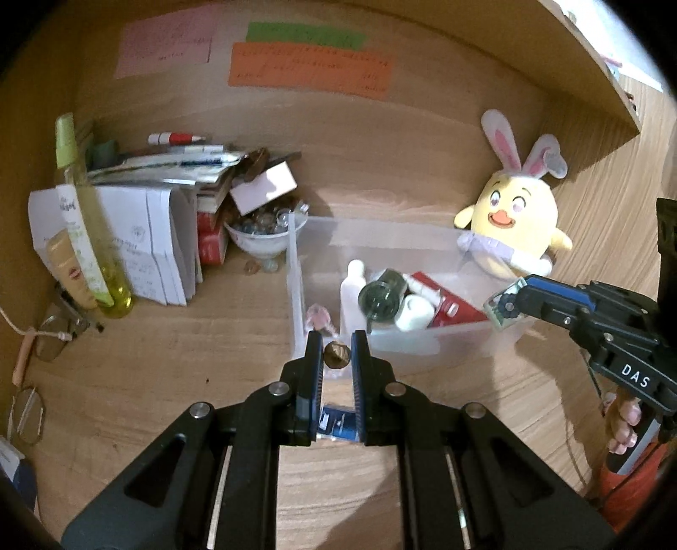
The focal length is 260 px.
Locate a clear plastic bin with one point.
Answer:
(296, 271)

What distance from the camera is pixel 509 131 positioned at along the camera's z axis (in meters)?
0.304

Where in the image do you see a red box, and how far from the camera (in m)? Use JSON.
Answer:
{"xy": [457, 309], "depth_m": 0.262}

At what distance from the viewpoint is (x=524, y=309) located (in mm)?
138

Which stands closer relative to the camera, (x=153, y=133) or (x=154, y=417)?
(x=154, y=417)

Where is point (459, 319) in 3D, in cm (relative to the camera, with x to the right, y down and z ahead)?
(13.3, 5.0, 25.9)

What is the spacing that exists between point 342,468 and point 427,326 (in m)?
0.162

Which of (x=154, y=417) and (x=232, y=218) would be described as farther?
(x=232, y=218)

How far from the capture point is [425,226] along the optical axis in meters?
0.307

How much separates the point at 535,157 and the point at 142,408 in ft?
2.009

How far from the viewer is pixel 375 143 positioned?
33.5 cm

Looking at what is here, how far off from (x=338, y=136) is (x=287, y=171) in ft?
0.339

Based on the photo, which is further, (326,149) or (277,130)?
(326,149)

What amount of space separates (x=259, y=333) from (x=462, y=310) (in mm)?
222

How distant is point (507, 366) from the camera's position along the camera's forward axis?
9.69 inches

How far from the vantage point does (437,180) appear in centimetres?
39.1

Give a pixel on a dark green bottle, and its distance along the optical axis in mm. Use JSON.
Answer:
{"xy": [381, 292], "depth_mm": 241}

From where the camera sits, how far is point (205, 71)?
21.9 centimetres

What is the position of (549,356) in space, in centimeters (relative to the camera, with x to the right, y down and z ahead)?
(29.7, 11.7, 26.1)

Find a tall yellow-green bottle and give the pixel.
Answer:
(92, 231)

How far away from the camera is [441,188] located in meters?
0.400
